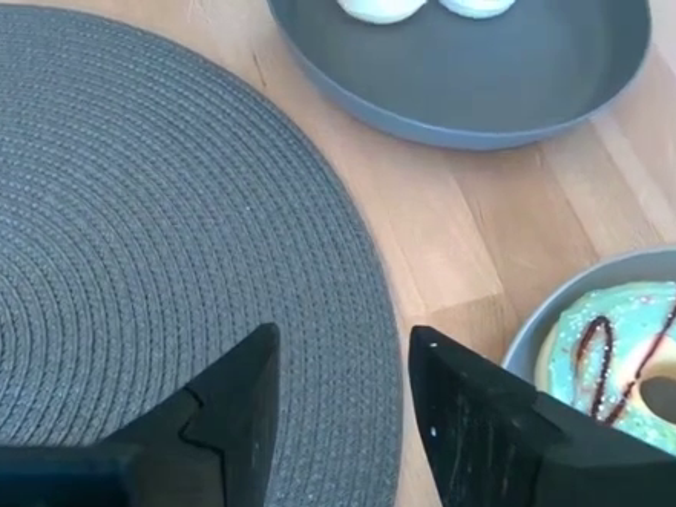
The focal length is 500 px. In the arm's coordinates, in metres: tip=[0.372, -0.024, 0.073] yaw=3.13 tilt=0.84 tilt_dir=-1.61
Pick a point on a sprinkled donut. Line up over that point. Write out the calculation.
Sprinkled donut: at (646, 330)
Going straight down, the gripper lands at: (325, 426)
Offset right in the image ≈ 0.105 m
Offset up in the image ≈ 0.026 m
Image right, in the arm's axes = (cos(yaw), sin(yaw)) = (cos(3.13), sin(3.13)) = (-1.000, 0.012)
Image up, in the arm's axes = (-sin(yaw), cos(yaw)) = (-0.012, -1.000)
Move = offset right × image right + offset up × image up = 0.105 × (-1.000, 0.012) + 0.026 × (-0.012, -1.000) = (-0.105, -0.025) m
Goal = tip + move = (0.372, -0.024) + (-0.105, -0.025) = (0.267, -0.049) m
Length of the move = √((-0.105)² + (-0.025)²) = 0.108 m
Already lined up (within 0.02 m)? 0.108 ≥ 0.02, so no
